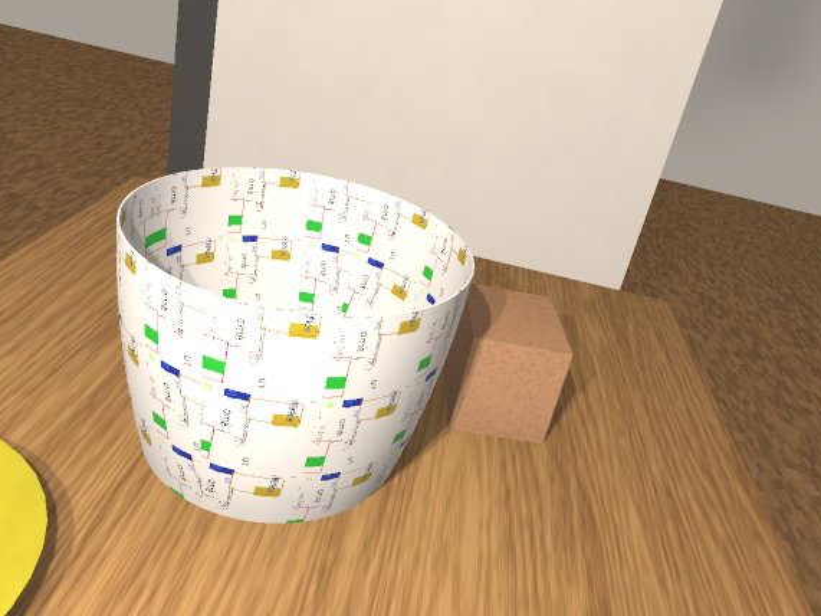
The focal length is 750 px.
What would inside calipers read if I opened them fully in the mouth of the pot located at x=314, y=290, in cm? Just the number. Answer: 18.9
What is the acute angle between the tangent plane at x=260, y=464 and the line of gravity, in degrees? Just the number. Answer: 9
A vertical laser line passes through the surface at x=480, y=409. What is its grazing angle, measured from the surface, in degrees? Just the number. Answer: 0
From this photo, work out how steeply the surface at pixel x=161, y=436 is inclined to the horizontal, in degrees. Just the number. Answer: 80
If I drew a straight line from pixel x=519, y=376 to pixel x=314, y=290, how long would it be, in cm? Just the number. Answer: 15.4
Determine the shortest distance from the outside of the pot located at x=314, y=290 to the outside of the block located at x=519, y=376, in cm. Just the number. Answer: 2.7
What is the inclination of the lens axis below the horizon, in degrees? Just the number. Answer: 27
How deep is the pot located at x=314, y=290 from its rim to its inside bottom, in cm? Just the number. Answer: 13.6
